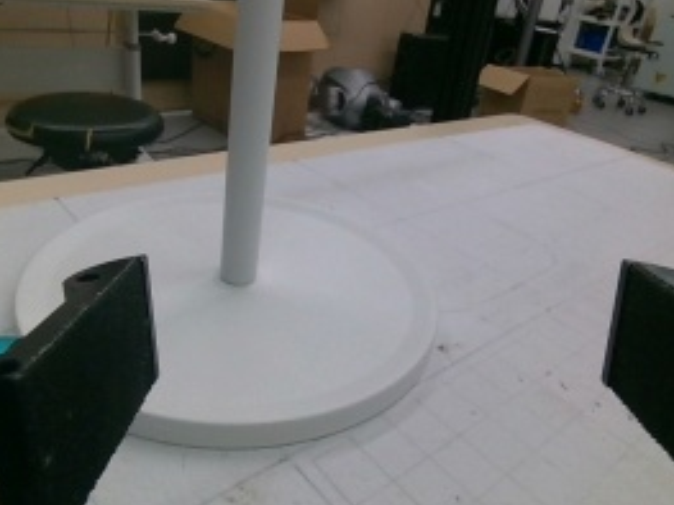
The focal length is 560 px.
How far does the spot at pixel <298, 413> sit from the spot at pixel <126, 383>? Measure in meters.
0.131

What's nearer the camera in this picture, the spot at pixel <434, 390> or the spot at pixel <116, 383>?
spot at pixel <116, 383>

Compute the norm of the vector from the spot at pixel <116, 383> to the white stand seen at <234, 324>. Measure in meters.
0.172

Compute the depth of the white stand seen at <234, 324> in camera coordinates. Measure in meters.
0.255

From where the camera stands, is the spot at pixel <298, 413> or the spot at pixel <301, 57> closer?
spot at pixel <298, 413>

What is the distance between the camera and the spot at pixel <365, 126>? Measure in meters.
2.657

